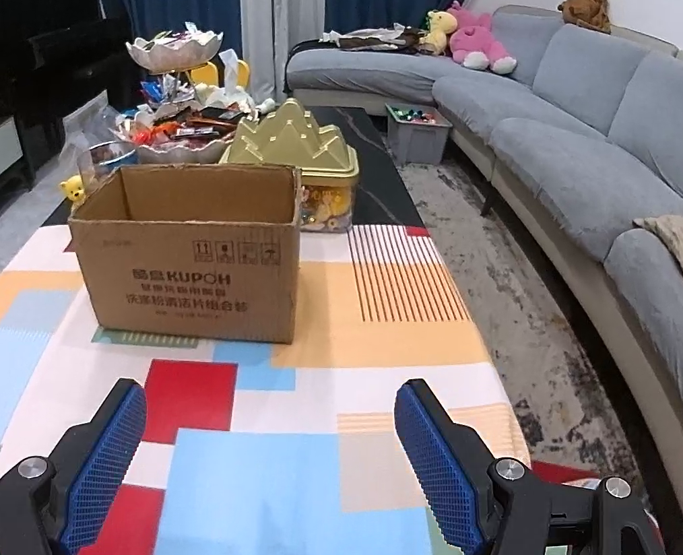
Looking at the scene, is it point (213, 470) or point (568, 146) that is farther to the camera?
point (568, 146)

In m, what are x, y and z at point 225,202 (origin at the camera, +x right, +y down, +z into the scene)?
(-0.139, -0.092, 0.486)

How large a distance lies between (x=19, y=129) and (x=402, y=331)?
186.5 cm

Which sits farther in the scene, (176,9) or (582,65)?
(176,9)

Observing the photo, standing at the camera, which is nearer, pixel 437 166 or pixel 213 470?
pixel 213 470

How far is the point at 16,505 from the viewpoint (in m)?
0.052

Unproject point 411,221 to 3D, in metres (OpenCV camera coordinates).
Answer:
(0.118, -0.092, 0.681)

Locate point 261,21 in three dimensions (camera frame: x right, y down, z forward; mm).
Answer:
(-448, -1638, 2258)

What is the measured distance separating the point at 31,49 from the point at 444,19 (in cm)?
229.4

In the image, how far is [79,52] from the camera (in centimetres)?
159.5

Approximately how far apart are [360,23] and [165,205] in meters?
2.508

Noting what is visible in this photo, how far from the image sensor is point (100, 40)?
1.796 m

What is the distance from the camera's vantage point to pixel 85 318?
438 mm

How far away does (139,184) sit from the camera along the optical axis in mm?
461

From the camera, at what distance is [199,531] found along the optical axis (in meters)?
0.273

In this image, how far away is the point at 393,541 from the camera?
0.938ft

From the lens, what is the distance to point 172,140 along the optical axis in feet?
2.151

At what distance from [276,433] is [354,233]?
355 mm

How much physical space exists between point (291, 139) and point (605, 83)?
5.300 ft

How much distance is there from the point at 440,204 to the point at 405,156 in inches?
15.44

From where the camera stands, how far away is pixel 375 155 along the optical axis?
2.925ft

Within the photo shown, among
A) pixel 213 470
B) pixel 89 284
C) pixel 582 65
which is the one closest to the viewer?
pixel 213 470

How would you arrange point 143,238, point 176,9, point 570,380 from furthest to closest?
1. point 176,9
2. point 570,380
3. point 143,238
